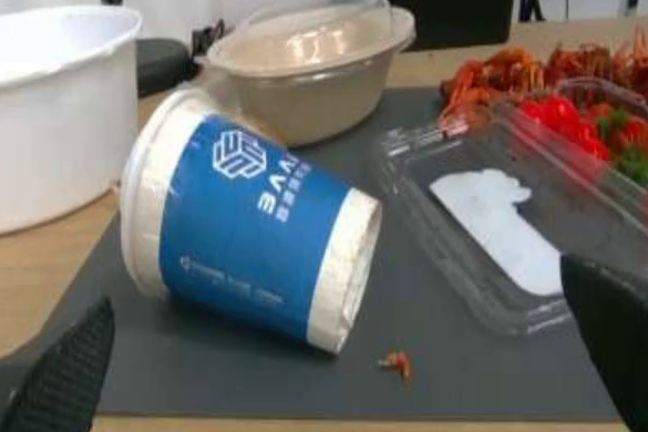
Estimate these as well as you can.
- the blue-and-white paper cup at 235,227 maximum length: 132mm
